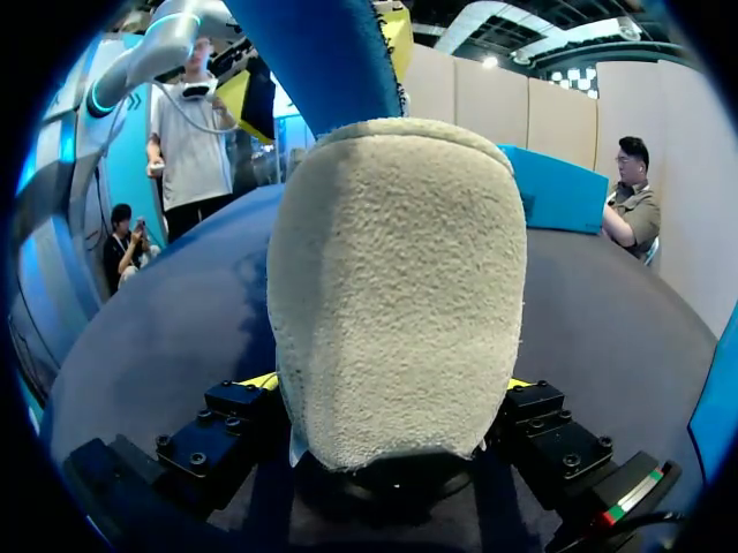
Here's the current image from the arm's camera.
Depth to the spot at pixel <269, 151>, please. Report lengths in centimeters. That's 169.5 centimeters.
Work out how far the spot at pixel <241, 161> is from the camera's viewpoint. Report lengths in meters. The camera is 1.671 meters from the spot at pixel <241, 161>.
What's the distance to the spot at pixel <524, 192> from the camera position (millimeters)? Its depth is about 346 millimeters.
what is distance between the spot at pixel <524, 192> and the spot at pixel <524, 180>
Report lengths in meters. Roughly 0.023 meters in a straight line.
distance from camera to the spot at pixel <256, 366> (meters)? Somewhere near 0.135 meters.
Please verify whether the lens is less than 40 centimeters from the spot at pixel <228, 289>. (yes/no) Yes.
